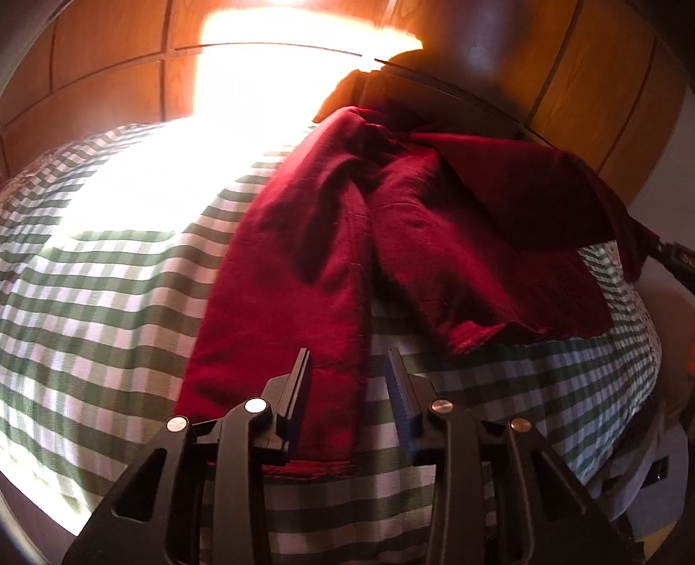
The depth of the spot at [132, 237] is 0.175m.
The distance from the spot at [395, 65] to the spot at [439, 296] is 0.427m.
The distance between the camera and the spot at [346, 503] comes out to 0.100m.
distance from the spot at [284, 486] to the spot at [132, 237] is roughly 0.225m
